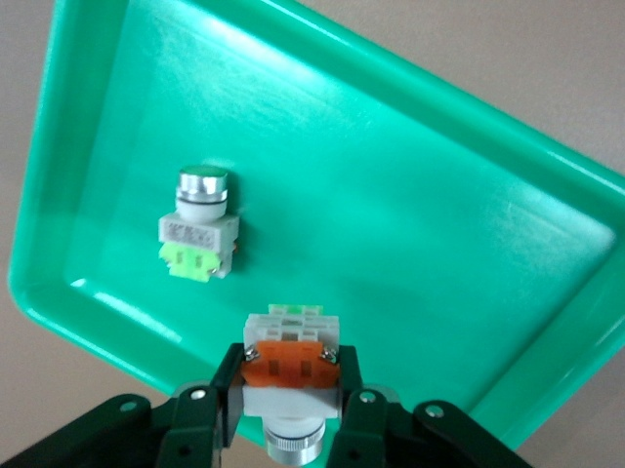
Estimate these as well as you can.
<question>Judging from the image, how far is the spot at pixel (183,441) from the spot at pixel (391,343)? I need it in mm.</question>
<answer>177</answer>
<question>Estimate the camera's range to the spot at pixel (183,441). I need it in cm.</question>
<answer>8.8</answer>
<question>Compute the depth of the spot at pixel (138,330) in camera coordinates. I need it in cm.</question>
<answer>27.4</answer>
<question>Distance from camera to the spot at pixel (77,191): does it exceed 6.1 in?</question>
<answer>Yes.</answer>
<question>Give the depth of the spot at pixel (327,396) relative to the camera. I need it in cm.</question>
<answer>13.9</answer>
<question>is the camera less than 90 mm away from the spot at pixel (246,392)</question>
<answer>No.</answer>
